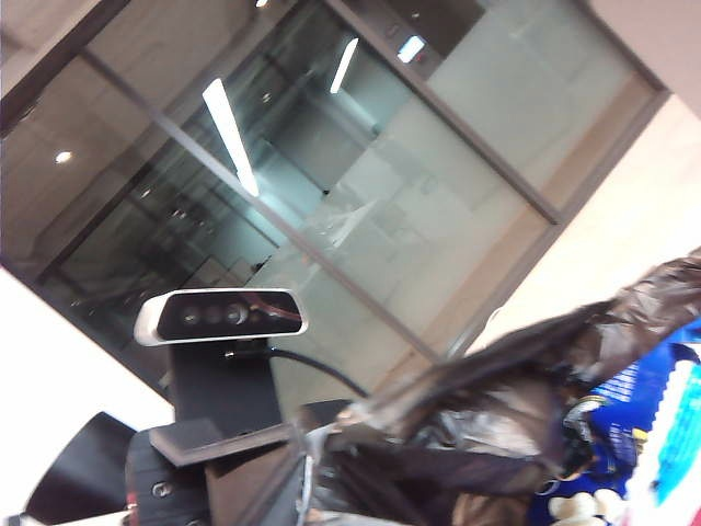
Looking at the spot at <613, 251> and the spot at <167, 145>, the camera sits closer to the spot at <613, 251>.
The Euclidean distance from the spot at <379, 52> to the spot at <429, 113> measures 0.4 meters.
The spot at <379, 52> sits 2.8 meters from the camera.
